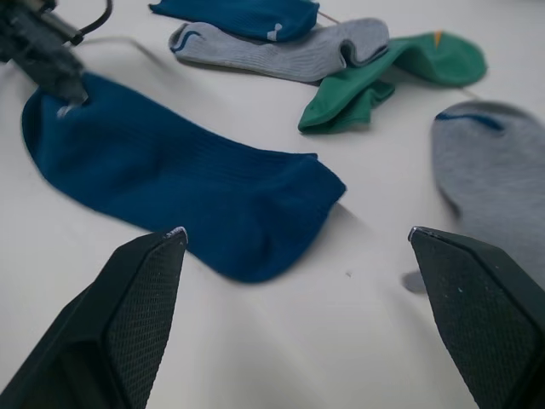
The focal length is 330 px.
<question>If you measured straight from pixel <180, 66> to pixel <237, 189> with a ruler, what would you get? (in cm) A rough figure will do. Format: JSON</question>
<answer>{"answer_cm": 16}</answer>
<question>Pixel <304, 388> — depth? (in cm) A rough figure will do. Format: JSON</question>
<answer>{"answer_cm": 13}</answer>
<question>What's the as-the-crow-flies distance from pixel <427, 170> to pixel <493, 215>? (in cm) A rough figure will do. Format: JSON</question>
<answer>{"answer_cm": 5}</answer>
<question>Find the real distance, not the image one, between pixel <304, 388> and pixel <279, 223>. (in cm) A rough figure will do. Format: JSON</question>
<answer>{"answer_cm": 8}</answer>
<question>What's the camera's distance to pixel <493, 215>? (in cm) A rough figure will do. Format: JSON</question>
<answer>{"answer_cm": 17}</answer>
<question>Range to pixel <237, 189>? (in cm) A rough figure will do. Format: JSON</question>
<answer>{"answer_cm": 20}</answer>
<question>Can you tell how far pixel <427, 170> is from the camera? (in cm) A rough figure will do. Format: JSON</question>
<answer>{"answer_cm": 21}</answer>
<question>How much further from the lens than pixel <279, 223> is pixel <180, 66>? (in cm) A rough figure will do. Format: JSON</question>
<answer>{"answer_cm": 11}</answer>
